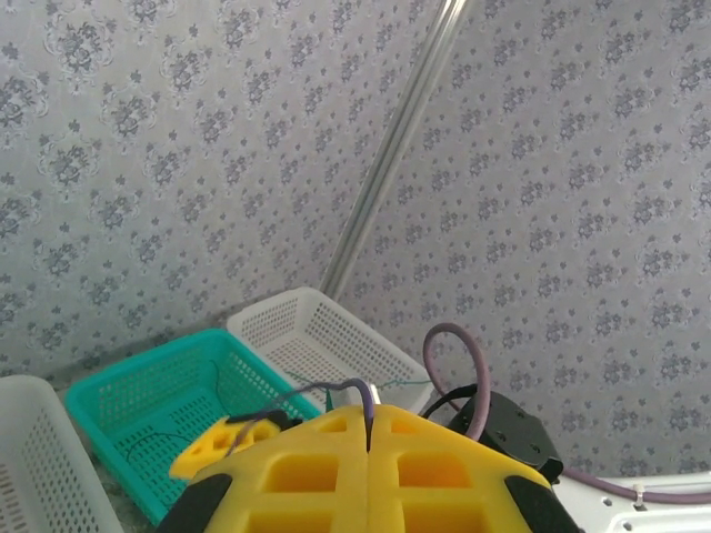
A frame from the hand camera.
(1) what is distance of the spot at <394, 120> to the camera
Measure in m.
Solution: 0.906 m
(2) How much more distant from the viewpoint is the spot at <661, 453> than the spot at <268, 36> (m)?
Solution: 0.144 m
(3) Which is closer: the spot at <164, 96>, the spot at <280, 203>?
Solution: The spot at <164, 96>
